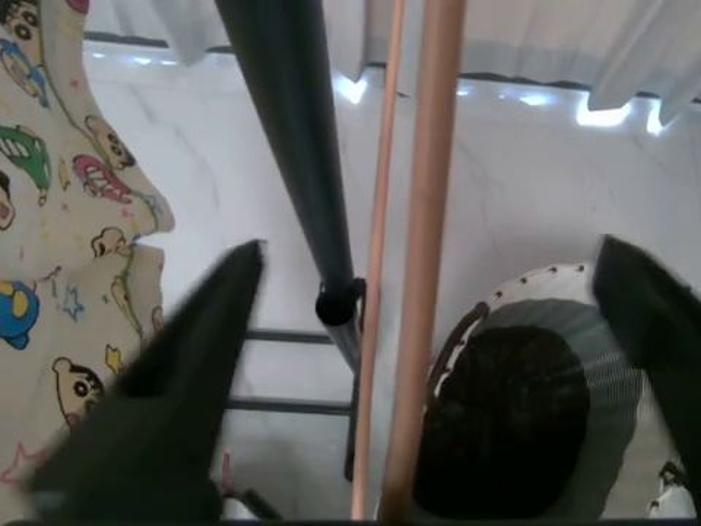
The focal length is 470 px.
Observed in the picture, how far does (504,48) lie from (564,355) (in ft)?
2.399

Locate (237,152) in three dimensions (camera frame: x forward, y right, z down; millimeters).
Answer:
(1165, -269, -266)

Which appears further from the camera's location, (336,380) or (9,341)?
(336,380)

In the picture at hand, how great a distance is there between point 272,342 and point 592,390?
64.7 centimetres

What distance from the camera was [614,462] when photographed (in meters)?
0.666

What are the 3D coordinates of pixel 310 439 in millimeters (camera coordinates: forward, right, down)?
(979, -80, 361)

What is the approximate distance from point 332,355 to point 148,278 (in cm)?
66.3

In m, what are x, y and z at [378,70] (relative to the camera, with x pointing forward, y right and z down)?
(1.184, 0.074, -0.484)

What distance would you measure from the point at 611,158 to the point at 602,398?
64.9cm

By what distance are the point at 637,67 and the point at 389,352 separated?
91.4 cm

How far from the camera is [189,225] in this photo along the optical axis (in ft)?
3.672

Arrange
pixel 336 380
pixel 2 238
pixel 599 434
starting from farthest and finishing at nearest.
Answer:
pixel 336 380, pixel 599 434, pixel 2 238

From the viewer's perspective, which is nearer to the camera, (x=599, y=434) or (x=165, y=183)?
(x=599, y=434)

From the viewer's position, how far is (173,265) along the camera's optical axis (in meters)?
1.094

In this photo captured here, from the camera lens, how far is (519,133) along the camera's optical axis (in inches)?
45.56

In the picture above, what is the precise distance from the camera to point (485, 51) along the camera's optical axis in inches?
44.05

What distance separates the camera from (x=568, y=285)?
2.101 ft

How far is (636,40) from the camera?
100.1 centimetres

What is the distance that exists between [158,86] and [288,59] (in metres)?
1.275

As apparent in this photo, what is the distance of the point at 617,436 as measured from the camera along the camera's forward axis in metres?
0.687

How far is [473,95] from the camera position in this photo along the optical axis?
118.1 cm

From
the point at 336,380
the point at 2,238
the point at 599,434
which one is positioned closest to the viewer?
the point at 2,238
